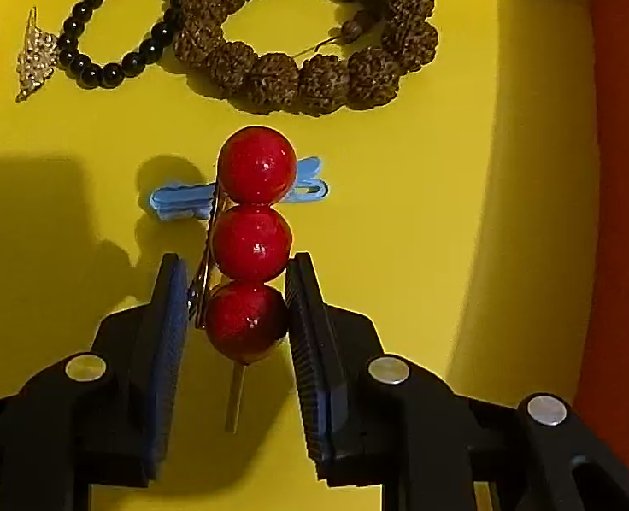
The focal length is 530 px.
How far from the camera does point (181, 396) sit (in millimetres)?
160

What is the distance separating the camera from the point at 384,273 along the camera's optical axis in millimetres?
166

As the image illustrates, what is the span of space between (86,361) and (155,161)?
11.8cm

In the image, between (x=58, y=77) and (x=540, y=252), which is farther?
(x=58, y=77)

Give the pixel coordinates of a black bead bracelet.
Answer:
(123,35)

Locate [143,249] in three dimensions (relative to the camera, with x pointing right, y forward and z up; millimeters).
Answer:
(-58, 176, 1)

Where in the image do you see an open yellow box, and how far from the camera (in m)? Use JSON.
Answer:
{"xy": [516, 206], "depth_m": 0.169}

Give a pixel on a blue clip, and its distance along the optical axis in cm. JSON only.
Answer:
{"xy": [176, 199], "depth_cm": 16.7}

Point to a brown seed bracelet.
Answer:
(313, 16)

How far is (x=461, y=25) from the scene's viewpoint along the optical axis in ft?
0.63

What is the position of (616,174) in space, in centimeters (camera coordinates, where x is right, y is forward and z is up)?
(10.2, 15.5, 2.1)

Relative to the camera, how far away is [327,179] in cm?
17.7

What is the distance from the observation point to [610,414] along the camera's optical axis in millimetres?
123

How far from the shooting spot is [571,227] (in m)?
0.17

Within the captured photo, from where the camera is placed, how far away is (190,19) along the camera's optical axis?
0.18 meters

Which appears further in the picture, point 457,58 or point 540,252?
point 457,58

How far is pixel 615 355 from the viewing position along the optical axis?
0.427 ft

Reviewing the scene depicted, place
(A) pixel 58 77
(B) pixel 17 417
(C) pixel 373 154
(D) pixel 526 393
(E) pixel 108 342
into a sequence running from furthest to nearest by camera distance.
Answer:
(A) pixel 58 77, (C) pixel 373 154, (D) pixel 526 393, (E) pixel 108 342, (B) pixel 17 417

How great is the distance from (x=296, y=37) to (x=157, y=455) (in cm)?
17.1

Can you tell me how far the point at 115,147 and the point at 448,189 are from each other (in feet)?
0.40

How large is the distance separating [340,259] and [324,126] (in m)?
0.05

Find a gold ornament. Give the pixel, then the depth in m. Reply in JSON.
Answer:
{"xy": [35, 55], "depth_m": 0.203}
